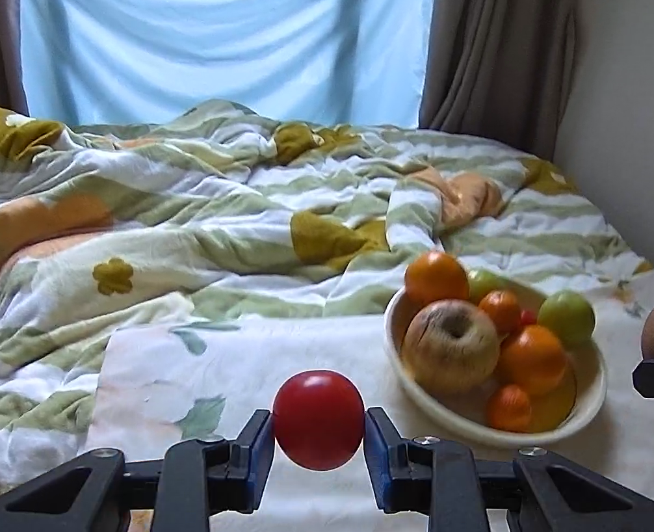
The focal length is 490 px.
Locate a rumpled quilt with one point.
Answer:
(93, 207)

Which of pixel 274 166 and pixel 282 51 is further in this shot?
pixel 282 51

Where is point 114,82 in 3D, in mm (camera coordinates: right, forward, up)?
(-656, 1341, 586)

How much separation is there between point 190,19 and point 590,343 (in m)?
1.38

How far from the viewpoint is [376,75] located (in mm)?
1501

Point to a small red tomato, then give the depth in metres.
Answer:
[317, 421], 0.134 metres

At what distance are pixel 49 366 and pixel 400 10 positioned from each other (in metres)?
1.39

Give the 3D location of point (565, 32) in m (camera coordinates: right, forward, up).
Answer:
(0.713, 1.217, 0.720)

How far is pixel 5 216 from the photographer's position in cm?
72.5

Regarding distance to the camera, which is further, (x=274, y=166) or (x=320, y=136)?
(x=320, y=136)

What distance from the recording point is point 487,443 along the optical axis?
0.32 meters

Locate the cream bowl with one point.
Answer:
(458, 411)

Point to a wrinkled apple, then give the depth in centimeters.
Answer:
(449, 345), 32.8 centimeters

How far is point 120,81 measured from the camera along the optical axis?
1344mm

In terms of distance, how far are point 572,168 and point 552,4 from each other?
51.7cm

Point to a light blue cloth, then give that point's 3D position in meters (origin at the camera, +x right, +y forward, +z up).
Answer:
(223, 34), at (-0.309, 1.334, 0.710)

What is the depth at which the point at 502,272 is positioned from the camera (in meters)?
0.85

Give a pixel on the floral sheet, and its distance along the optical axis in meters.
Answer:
[191,376], 0.361 meters

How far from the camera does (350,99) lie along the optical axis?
5.015ft

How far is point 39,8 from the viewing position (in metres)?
1.14

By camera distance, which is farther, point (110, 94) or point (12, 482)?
point (110, 94)

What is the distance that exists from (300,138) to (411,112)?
59.1 cm

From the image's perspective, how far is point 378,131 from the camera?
4.277 feet
